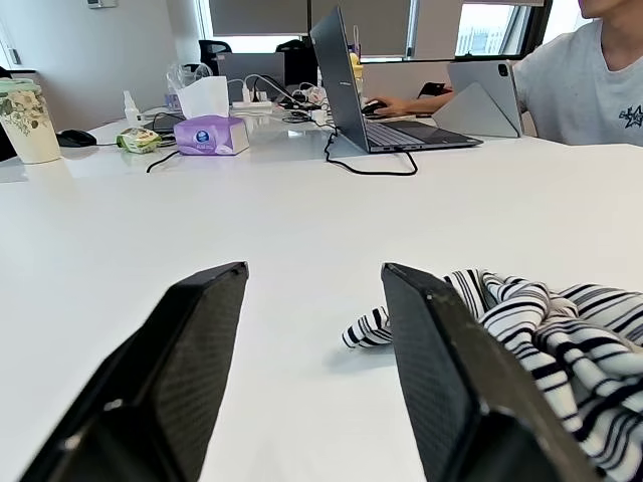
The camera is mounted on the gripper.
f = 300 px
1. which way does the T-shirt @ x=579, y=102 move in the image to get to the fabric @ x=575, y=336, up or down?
Down
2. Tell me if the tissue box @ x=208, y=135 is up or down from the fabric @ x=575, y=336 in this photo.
Up
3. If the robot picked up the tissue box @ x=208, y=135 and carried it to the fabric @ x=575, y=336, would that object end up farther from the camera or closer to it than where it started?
Closer
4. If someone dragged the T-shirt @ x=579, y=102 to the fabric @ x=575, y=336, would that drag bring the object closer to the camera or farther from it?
Closer
